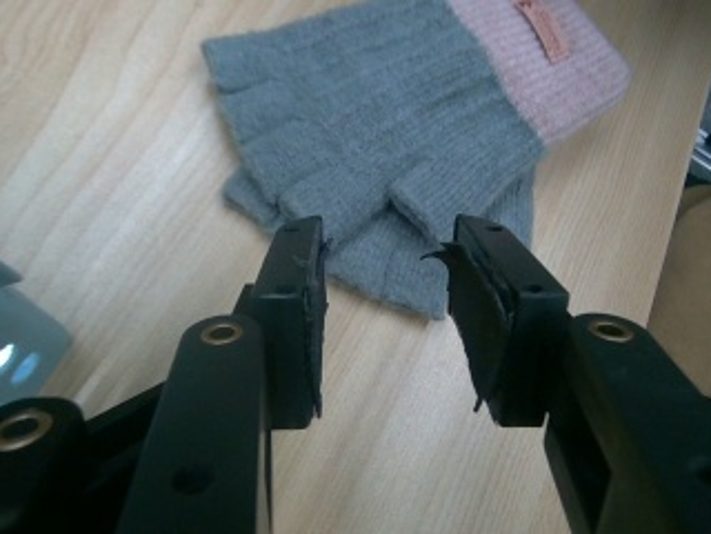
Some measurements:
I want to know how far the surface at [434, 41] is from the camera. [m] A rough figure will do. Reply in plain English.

The camera is separated from the surface at [434, 41] by 0.19 meters.

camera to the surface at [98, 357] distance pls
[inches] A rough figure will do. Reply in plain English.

The surface at [98, 357] sits 6 inches from the camera.

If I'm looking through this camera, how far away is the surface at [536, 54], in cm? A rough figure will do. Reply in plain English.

Seen from the camera, the surface at [536, 54] lies at a depth of 19 centimeters.

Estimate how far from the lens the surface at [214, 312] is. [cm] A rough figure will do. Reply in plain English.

From the viewpoint of this photo, the surface at [214, 312] is 16 centimeters away.

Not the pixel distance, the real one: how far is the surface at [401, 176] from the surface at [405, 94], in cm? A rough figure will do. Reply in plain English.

The segment joining the surface at [401, 176] and the surface at [405, 94] has a length of 4 centimeters.

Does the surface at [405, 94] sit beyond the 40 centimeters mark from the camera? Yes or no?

no

